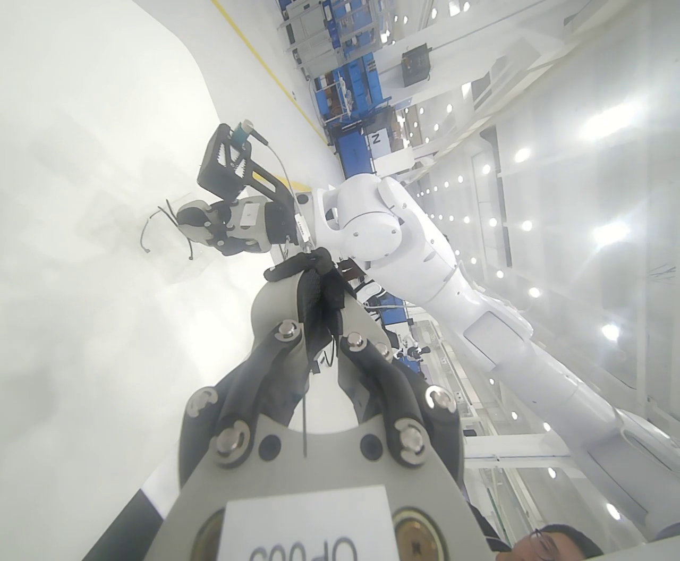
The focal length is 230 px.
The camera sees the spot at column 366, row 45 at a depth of 4.2 meters.
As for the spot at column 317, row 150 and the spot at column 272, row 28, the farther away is the spot at column 317, row 150.
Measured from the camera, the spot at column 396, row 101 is 4.8 meters away.
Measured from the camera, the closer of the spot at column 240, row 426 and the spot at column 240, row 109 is the spot at column 240, row 426.
